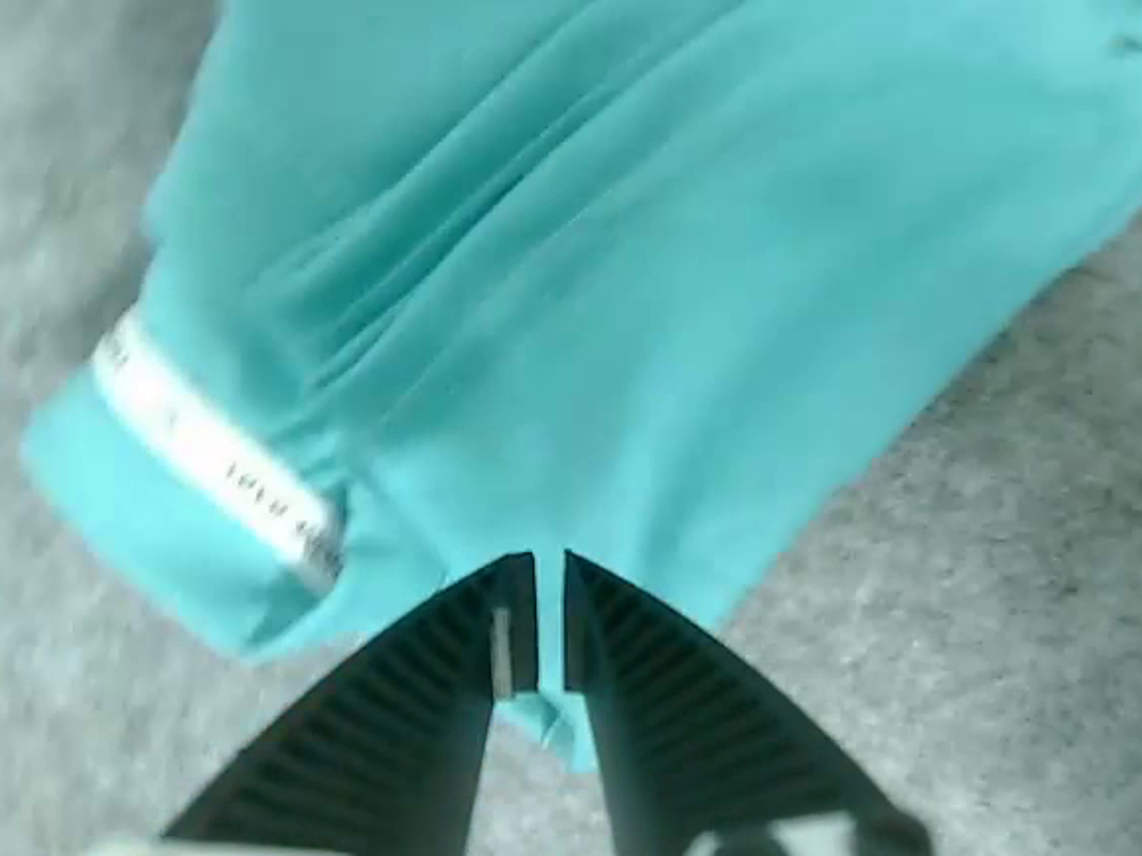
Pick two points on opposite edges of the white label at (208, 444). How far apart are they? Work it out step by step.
True span ≈ 5.0 cm
Opposite edges: (101, 339), (338, 571)
Apparent span = √((338 − 101)² + (571 − 339)²) = 332 px
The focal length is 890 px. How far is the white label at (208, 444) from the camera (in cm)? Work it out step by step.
Depth = focal length × true span ÷ apparent span = 890 × 5.0 ÷ 332 = 13.4 cm
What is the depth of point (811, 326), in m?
0.141
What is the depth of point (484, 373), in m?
0.136
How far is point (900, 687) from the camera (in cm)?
18.2
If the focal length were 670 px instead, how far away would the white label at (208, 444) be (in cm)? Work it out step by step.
Depth = focal length × true span ÷ apparent span = 670 × 5.0 ÷ 332 = 10.1 cm
